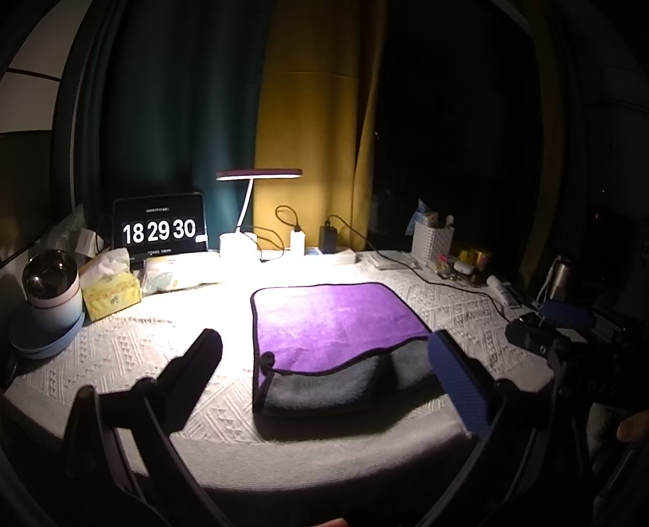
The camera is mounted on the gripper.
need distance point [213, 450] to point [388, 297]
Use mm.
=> around 429 mm
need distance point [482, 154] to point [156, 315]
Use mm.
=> around 1137 mm
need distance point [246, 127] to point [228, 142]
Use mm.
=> around 60 mm
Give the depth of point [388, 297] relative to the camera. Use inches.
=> around 20.0 in
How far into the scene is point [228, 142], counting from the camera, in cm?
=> around 52.7 cm
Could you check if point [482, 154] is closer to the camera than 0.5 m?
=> no
